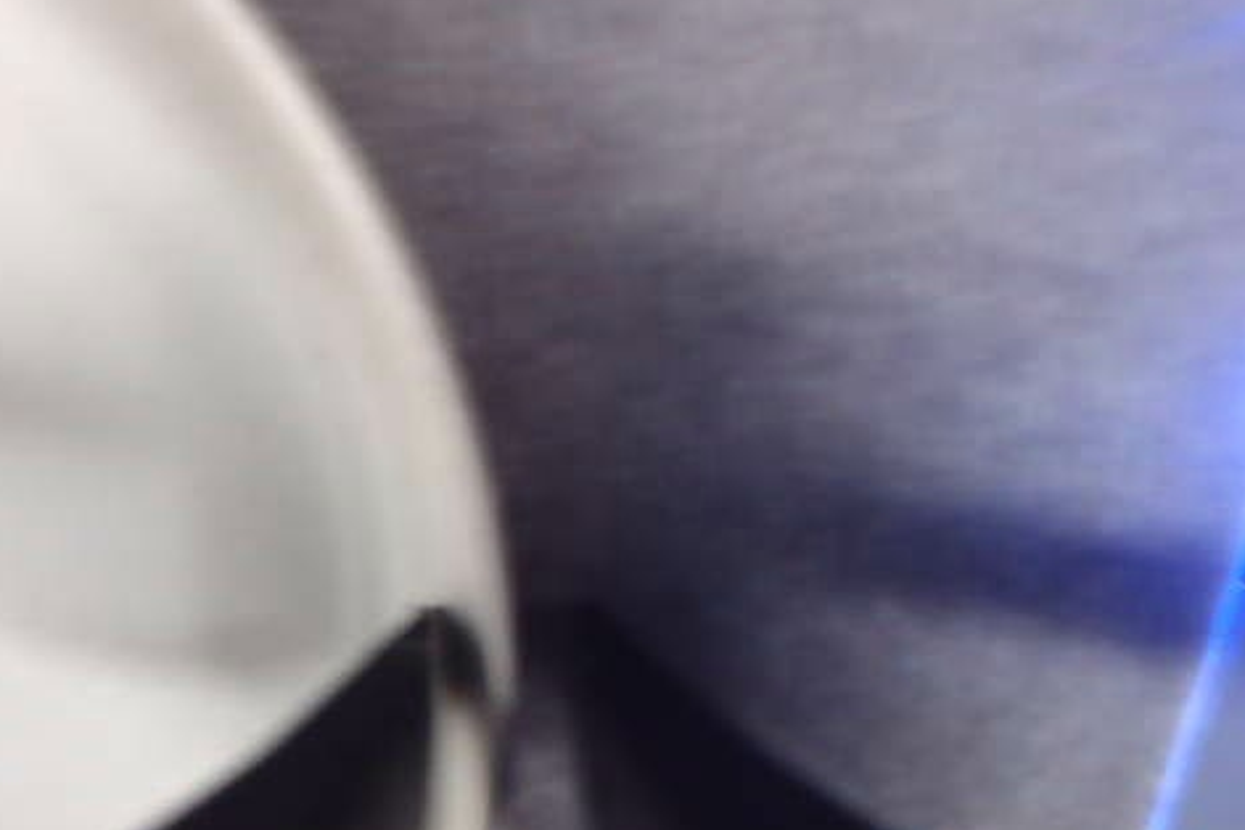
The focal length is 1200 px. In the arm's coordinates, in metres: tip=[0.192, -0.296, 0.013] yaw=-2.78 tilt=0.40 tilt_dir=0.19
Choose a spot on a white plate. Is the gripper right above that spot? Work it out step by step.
White plate: pixel (62, 448)
Going straight down, the gripper lands at: (507, 645)
Offset right in the image ≈ -0.054 m
Offset up in the image ≈ 0.018 m
Image right, in the arm's axes = (cos(yaw), sin(yaw)) = (cos(-2.78), sin(-2.78)) = (-0.935, -0.354)
Image up, in the arm's axes = (-sin(yaw), cos(yaw)) = (0.354, -0.935)
Move = offset right * image right + offset up * image up = -0.054 * (-0.935, -0.354) + 0.018 * (0.354, -0.935) = (0.057, 0.002) m
Goal = tip + move = (0.192, -0.296) + (0.057, 0.002) = (0.249, -0.294) m
Distance to move = sqrt(0.057^2 + 0.002^2) = 0.057 m
Lined up (within 0.02 m)? 0.057 >= 0.02, so no
